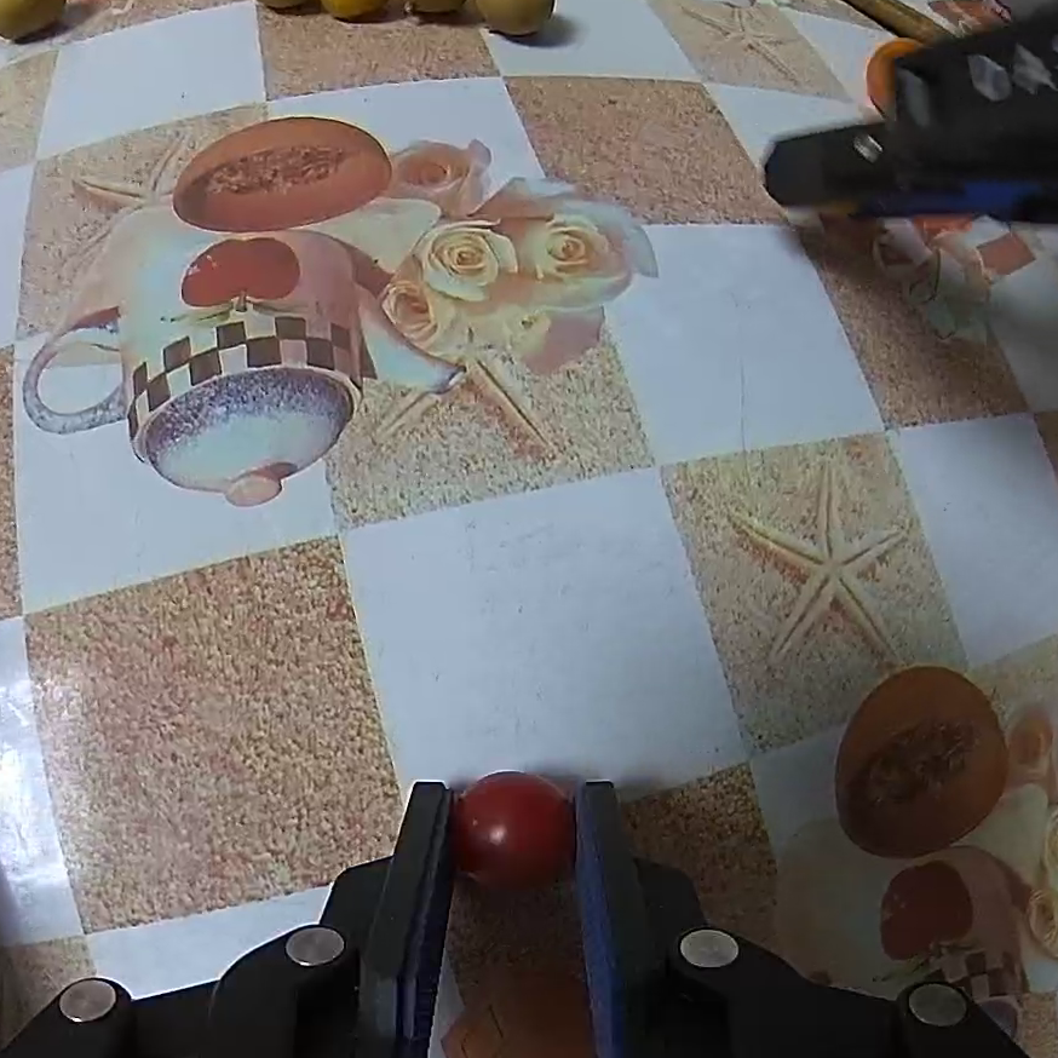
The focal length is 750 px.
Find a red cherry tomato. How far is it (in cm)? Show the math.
Position in the image: (510, 826)
Edges: (512, 771), (512, 887)
Size in the image = 887 - 771 = 116 px
Real size ≈ 1.9 cm
Distance from the camera = focal length · real size / size in the image = 750 · 1.9 / 116 = 12.3 cm
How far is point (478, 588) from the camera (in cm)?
13.8
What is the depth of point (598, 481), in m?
0.147
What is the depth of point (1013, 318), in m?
0.187
